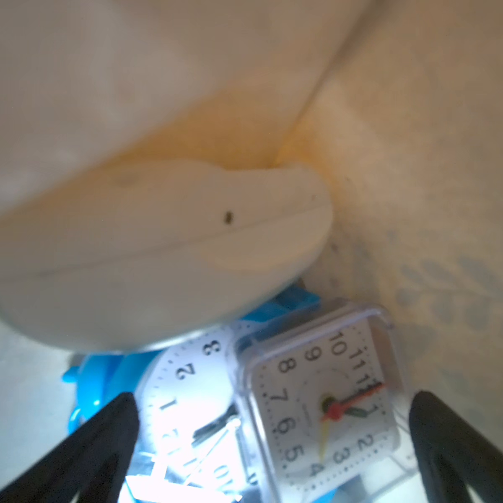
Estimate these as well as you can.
(1) If you faced the camera, which of your ears, left or right, would be farther from the blue clock at (103, 376)?
Solution: left
(2) Suppose this picture is shown in a mirrored, selfie-style preview. Does the square alarm clock at (319, 404) appear on the right or left side of the blue clock at (103, 376)?
Solution: left
